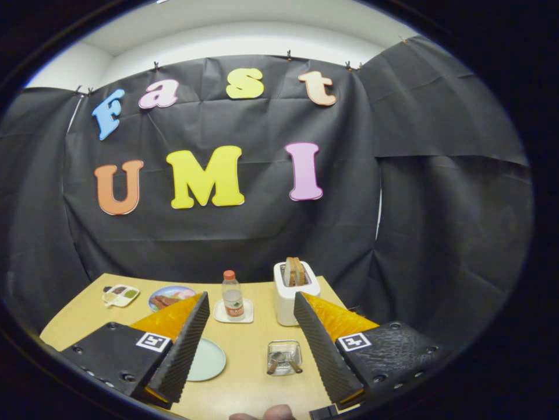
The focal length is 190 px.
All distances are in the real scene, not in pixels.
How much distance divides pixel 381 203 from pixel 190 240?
3.235ft

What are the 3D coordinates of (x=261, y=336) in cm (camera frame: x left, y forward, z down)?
(3.8, 42.4, 42.3)

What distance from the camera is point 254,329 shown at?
1.490 feet

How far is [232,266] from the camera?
85.7 cm

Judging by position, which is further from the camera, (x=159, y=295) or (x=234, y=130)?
(x=234, y=130)

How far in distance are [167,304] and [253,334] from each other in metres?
0.32

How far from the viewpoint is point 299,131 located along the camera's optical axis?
869mm

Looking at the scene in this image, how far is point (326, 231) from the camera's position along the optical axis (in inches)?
36.16

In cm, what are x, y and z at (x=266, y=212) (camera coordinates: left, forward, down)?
(6.0, 86.4, 1.1)

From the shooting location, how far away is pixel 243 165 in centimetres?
83.3

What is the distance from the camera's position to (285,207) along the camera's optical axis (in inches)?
34.54

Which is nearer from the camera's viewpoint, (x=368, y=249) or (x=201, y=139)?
(x=201, y=139)

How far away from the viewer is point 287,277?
52.9 centimetres

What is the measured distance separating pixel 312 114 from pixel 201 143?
604 millimetres

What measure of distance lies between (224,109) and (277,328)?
1.06 meters

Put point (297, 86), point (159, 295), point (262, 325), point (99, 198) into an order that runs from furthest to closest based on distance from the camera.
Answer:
point (297, 86) → point (99, 198) → point (159, 295) → point (262, 325)

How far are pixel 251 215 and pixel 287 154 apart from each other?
373 mm

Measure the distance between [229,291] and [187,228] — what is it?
485 mm

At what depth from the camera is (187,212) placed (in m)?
0.80

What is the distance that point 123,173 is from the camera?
0.68 m

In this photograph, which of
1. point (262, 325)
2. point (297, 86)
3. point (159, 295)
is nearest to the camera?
point (262, 325)

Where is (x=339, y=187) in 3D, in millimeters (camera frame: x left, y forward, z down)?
(-302, 906, -128)
